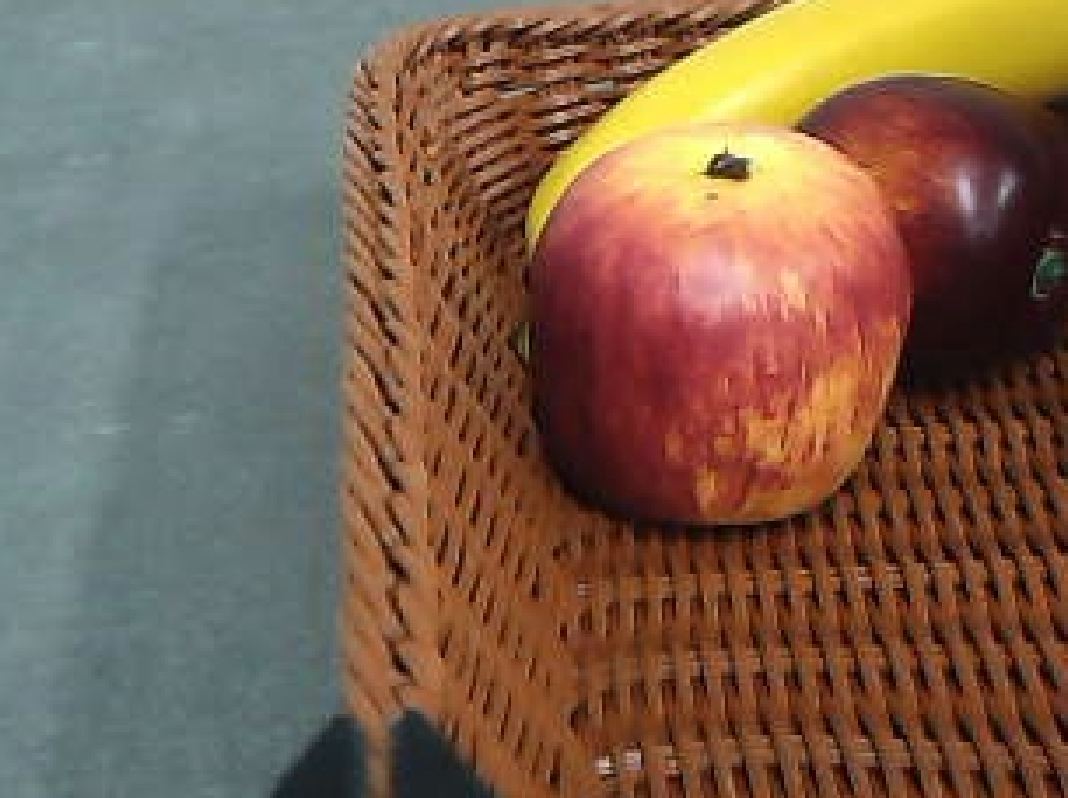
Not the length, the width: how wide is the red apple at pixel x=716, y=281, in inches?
2.7in, roughly.
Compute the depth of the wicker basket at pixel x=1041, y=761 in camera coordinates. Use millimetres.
The wicker basket at pixel x=1041, y=761 sits about 258mm away.
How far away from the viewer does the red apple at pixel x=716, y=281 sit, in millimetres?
That's 273mm.
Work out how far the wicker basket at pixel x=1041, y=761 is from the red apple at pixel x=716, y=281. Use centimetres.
9.4cm
